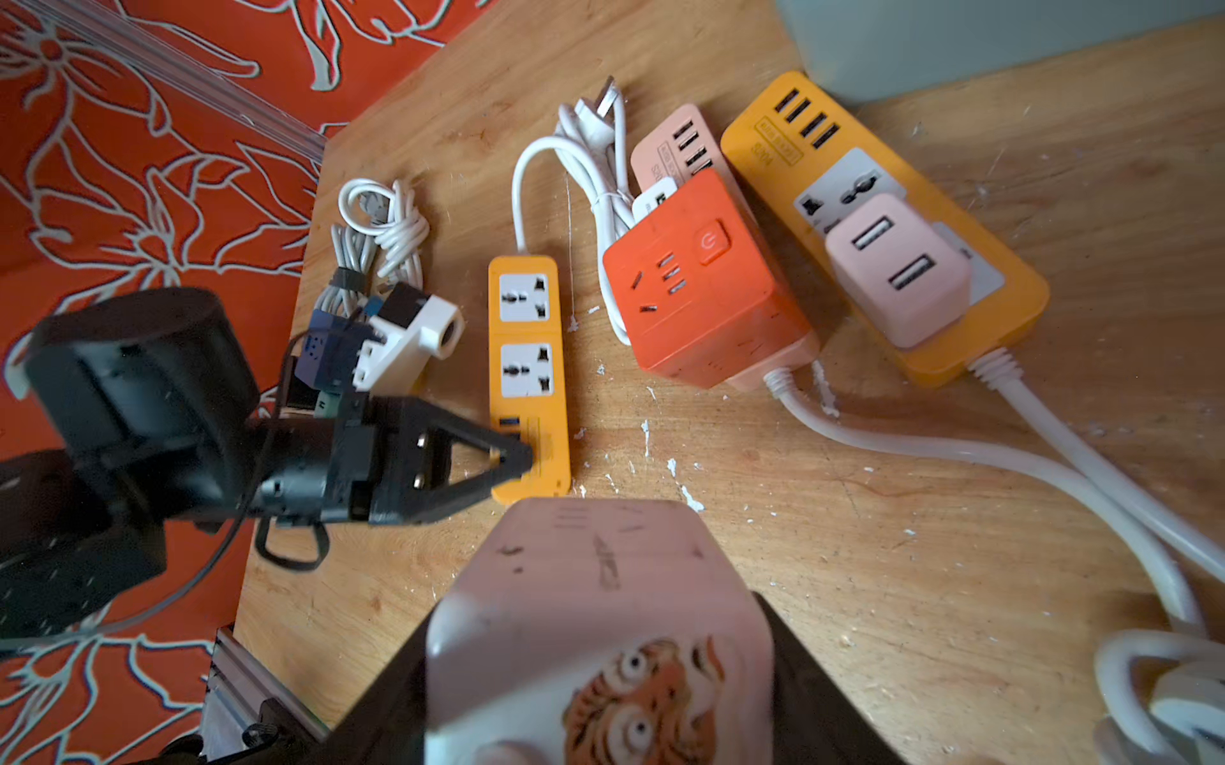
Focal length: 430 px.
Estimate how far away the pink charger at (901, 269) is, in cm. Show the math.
Physical size ≈ 4.8 cm
Edges: (854, 210), (947, 326)
Size in pixels = √((947 − 854)² + (326 − 210)²) = 149 px
Depth = focal length × physical size / size in pixels = 430 × 4.8 / 149 = 13.9 cm
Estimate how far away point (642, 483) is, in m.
0.263
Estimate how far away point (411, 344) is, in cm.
29.1
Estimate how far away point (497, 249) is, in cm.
39.2
